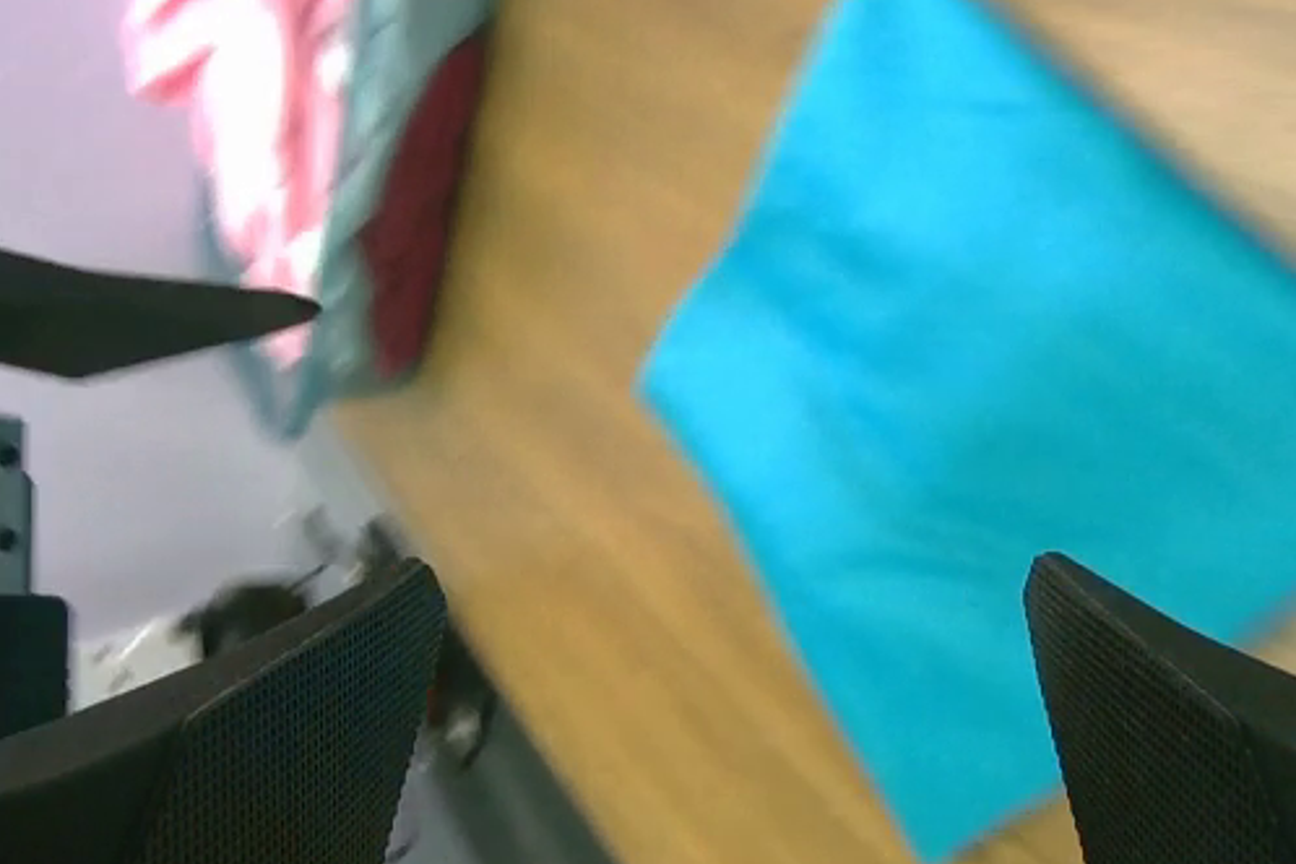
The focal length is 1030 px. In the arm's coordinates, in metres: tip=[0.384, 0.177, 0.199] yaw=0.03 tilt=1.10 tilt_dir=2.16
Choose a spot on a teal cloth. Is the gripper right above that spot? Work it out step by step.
Teal cloth: at (982, 342)
Going straight down, the gripper lands at: (1219, 509)
Gap right in the picture: about -0.072 m
Gap up in the picture: about 0.048 m
Picture right, in the arm's axes = (cos(yaw), sin(yaw)) = (cos(0.03), sin(0.03)) = (1.000, 0.030)
Picture up, in the arm's axes = (-sin(yaw), cos(yaw)) = (-0.030, 1.000)
Move = gap right * picture right + gap up * picture up = -0.072 * (1.000, 0.030) + 0.048 * (-0.030, 1.000) = (-0.073, 0.046) m
New position = tip + move = (0.384, 0.177) + (-0.073, 0.046) = (0.311, 0.223) m
Length of the move = sqrt((-0.073)^2 + 0.046^2) = 0.086 m
Lined up (within 0.02 m)? 0.086 >= 0.02, so no
